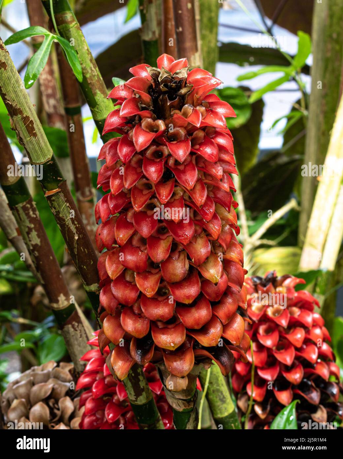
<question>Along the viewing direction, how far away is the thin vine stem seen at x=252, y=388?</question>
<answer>47.8 centimetres</answer>
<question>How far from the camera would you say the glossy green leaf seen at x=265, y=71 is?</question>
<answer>76.2 centimetres</answer>
